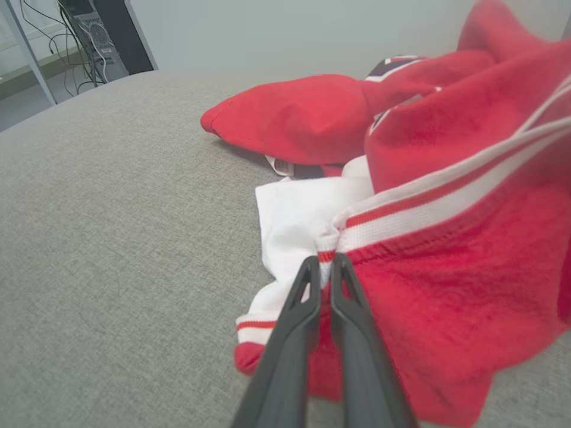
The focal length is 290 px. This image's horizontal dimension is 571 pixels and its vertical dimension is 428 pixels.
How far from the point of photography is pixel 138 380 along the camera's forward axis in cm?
12.1

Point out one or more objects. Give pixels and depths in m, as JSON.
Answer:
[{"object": "red cloth", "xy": [452, 280], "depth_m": 0.083}]

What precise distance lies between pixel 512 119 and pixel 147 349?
164 mm

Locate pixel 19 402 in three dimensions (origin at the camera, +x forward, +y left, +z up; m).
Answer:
(0.130, 0.117, -0.083)

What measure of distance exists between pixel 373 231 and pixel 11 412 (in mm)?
172

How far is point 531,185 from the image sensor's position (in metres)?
0.076

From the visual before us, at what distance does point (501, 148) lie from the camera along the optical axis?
74 mm

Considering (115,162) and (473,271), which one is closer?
(473,271)

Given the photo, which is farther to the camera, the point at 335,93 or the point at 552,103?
the point at 335,93

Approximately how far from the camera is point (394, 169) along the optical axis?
9.6cm

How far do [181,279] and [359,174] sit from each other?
101 millimetres

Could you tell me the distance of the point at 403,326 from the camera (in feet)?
0.274

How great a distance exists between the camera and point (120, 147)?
27.6 cm

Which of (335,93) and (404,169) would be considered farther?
(335,93)

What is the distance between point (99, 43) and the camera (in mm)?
1261

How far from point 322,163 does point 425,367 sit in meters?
0.113

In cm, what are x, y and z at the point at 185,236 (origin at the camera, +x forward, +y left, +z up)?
(17.2, 5.5, -1.3)

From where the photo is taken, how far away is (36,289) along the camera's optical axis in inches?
6.85
